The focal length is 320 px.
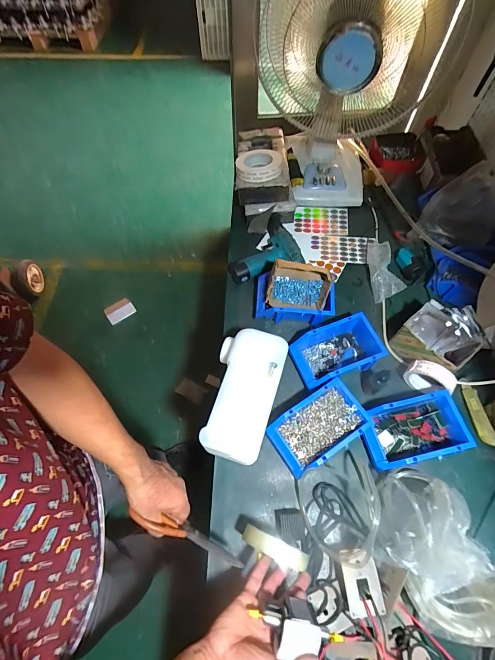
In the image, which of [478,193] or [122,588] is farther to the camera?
[478,193]

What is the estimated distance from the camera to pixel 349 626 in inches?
20.61

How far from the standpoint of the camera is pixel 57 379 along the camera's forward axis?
1.243 ft

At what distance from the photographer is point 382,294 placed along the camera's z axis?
2.742 ft

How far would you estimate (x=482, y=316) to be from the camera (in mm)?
726

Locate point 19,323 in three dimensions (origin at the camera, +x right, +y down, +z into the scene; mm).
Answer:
(-231, -7, 329)

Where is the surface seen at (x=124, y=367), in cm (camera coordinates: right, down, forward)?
(-58.4, 17.7, 153.6)

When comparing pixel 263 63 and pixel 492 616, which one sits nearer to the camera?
pixel 492 616

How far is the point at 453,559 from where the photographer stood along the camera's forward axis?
50.2 cm

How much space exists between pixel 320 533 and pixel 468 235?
2.648 feet

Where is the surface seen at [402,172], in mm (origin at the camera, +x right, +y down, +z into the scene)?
(482, -489, 1006)

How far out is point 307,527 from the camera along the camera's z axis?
1.976 ft

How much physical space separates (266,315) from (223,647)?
0.582 m

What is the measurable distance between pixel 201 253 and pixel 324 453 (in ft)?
4.793

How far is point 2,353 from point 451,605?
2.369ft

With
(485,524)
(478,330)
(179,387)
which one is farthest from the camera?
(179,387)

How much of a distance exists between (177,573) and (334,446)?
729 millimetres

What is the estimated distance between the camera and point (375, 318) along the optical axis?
818 millimetres

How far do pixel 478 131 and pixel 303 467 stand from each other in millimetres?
1148

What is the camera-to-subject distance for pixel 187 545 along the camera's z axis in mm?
1009

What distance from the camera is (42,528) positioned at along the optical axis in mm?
283

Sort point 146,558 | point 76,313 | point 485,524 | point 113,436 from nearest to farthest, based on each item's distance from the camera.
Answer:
point 113,436 → point 485,524 → point 146,558 → point 76,313

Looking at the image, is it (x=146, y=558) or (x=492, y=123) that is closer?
(x=146, y=558)
